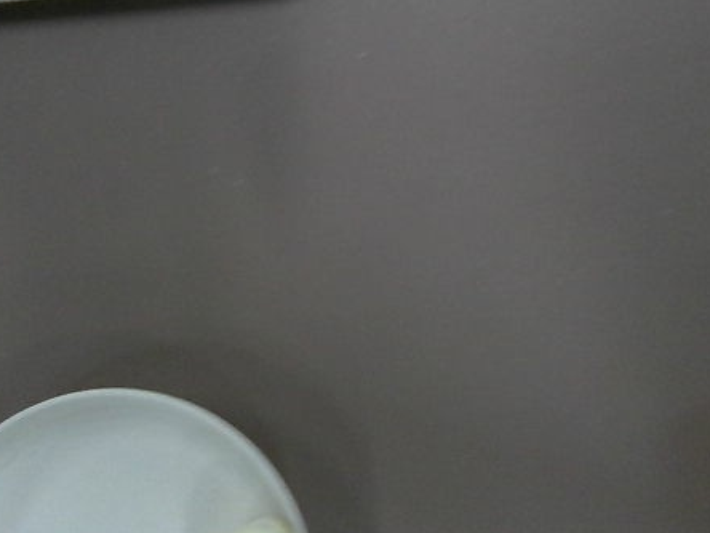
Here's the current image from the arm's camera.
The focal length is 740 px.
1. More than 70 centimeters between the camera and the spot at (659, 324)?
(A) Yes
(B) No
B
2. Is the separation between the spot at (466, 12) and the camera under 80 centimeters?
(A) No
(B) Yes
B
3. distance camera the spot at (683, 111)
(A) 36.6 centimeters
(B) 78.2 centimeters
A
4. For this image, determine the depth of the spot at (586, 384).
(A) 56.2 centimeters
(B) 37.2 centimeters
B
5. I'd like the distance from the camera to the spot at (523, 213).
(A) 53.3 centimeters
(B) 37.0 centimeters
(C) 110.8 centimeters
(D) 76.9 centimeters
B
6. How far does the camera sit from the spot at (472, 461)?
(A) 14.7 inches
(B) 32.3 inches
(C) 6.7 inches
A
